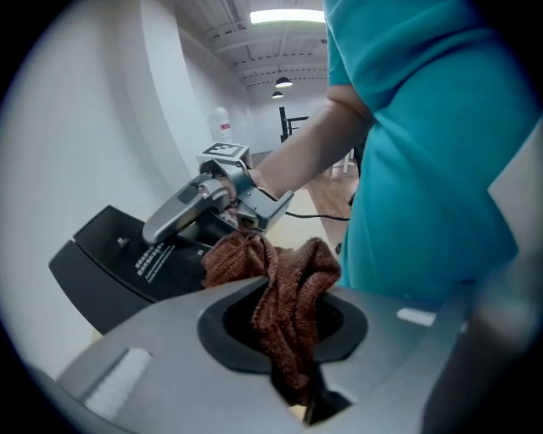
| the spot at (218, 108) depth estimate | 3.6 ft |
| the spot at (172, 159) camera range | 2.3 ft |
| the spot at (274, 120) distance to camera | 13.9 ft |
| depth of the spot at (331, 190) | 8.5 ft |
